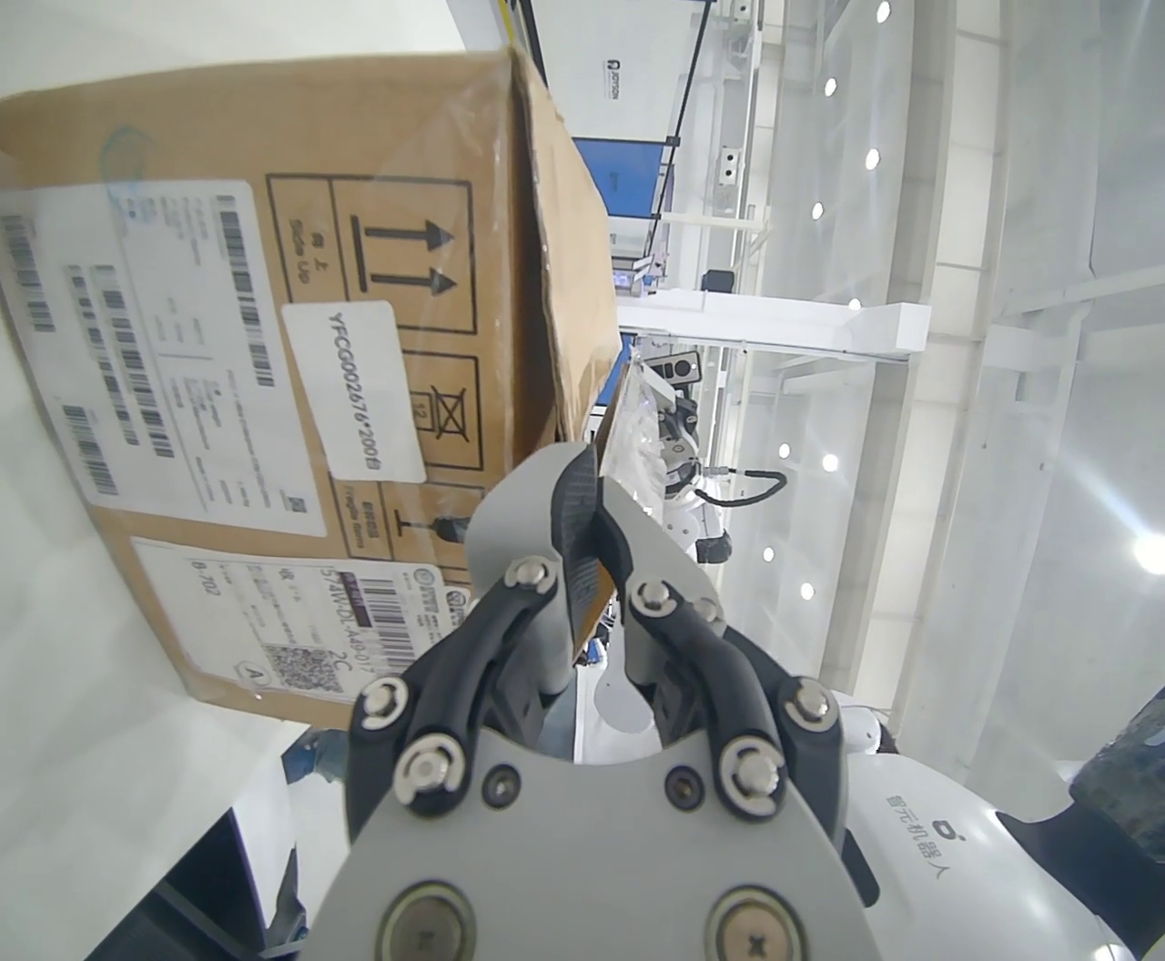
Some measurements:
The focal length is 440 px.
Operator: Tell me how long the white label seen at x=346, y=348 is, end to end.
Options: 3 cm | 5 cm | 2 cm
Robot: 5 cm
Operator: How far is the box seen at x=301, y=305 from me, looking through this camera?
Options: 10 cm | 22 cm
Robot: 10 cm
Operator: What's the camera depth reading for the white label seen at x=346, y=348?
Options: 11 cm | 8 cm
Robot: 11 cm
